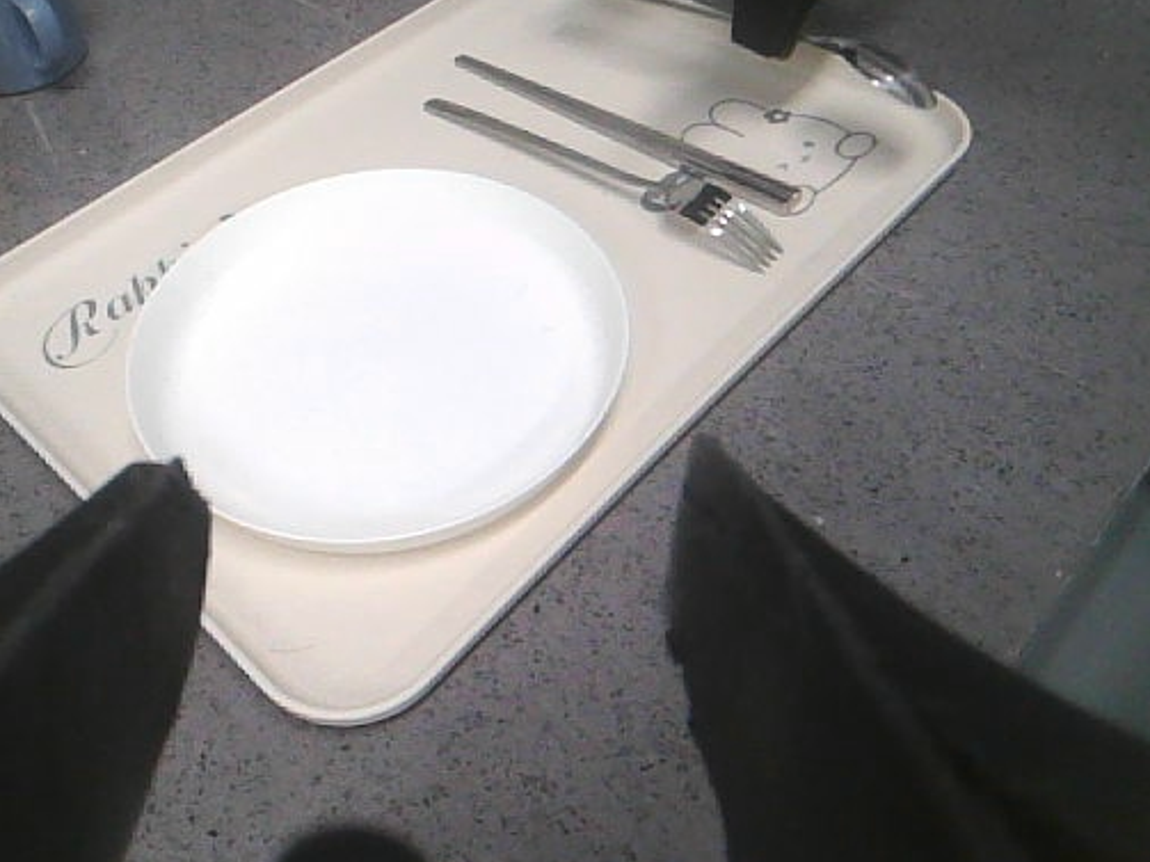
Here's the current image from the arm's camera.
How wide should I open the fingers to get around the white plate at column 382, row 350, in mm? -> 184mm.
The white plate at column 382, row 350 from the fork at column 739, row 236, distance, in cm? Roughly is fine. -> 15cm.
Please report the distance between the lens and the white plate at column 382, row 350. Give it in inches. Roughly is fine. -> 17in.
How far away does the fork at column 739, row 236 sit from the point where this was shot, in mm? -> 456mm.
